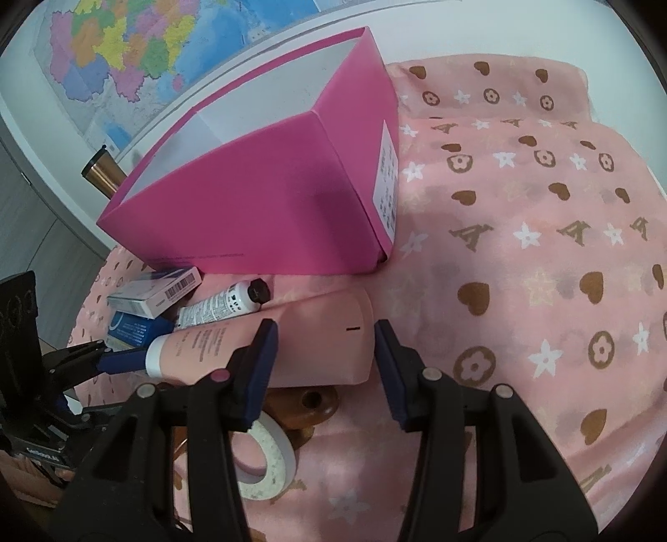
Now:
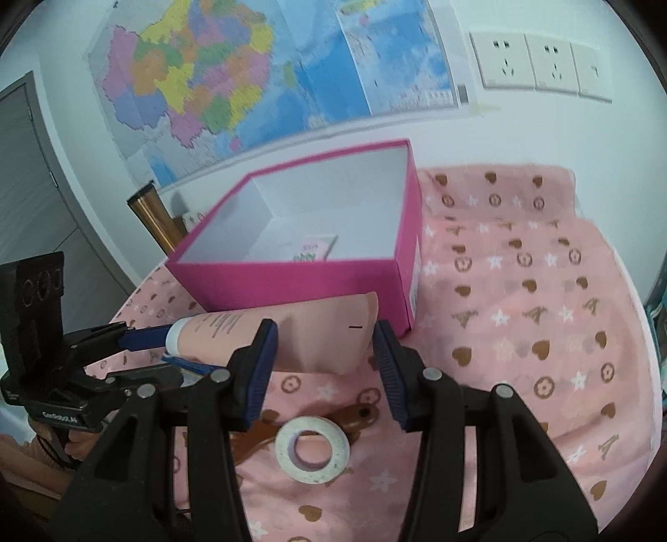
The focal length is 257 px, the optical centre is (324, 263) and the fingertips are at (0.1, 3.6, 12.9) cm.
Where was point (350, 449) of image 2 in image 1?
[296, 456]
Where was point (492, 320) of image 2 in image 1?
[515, 239]
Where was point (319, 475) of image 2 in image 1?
[256, 491]
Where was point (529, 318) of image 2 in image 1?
[568, 236]
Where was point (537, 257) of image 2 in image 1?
[560, 157]
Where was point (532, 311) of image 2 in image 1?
[571, 227]
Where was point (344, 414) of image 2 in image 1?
[285, 403]
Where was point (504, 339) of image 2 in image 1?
[537, 269]
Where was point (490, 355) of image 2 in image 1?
[520, 296]
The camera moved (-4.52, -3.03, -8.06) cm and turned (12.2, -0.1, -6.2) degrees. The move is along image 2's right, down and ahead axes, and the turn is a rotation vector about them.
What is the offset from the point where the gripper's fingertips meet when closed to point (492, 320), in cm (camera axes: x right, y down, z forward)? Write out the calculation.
Match in image 1: (515, 239)
Lens distortion: too large to triangulate
Depth by eye ~ 20.2 cm
Right of the camera ~ 16.0 cm
Down from the camera ~ 5.5 cm
From the fingertips = (right, down, depth) - fingertips = (16.0, 5.5, 20.2) - (0.1, 3.6, 12.9) = (15.9, 1.9, 7.3) cm
Between the fingers? no
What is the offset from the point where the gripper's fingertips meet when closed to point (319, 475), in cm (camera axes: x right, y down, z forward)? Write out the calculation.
Match in image 1: (256, 491)
Lens distortion: noticeable, but triangulation still works here
With the camera's turn undone = (256, 491) rotated by (-12.2, 0.1, 6.2) degrees = (205, 601)
Disparity in y = 601 - 475 = 126 px
Pixels from centre = 601 - 263 = 338 px
Depth = (focal length * move down - pixels from centre * move ahead) / disparity = (257 * (-3.03) - 338 * (-8.06)) / 126 = (-778.71 - (-2724.28)) / 126 = 1945.57 / 126 = 15.4 cm
Right of the camera ~ -0.3 cm
Down from the camera ~ 17.0 cm
From the fingertips = (right, down, depth) - fingertips = (-0.3, 17.0, 15.4) - (0.1, 3.6, 12.9) = (-0.4, 13.4, 2.5) cm
Between the fingers? no
